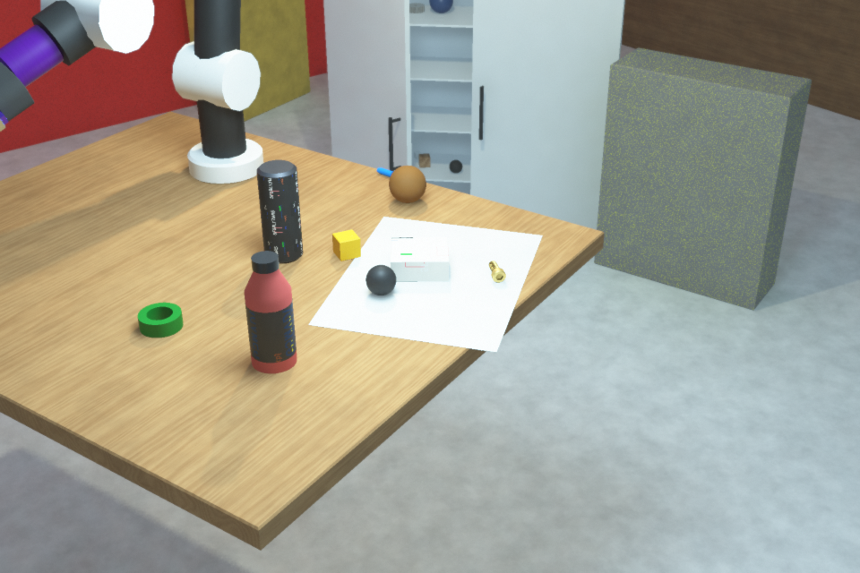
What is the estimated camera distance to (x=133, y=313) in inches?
52.57

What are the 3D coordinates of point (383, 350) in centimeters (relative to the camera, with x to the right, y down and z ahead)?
(-5.5, 7.6, 126.0)

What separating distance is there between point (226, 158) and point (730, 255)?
1518mm

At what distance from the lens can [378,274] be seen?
134.6 cm

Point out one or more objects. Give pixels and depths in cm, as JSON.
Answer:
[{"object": "can", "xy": [280, 209], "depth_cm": 140.1}, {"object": "box", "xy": [420, 259], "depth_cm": 138.9}]

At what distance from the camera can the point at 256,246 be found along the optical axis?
1.49 metres

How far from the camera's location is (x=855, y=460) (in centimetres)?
222.8

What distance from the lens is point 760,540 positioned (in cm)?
202.6

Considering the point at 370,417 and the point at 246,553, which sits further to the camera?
the point at 246,553

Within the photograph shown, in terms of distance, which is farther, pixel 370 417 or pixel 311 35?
pixel 311 35

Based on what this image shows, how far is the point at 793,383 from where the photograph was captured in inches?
97.23

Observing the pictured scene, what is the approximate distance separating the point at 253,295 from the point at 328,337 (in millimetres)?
143

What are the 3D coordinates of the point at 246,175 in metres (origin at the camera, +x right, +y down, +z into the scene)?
(-0.289, -0.175, 1.675)

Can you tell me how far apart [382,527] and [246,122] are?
2231 millimetres

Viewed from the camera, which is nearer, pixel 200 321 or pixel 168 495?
pixel 168 495

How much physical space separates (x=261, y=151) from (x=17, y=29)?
2254 millimetres

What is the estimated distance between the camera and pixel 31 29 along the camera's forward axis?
1.26m

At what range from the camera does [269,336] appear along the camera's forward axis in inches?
46.99
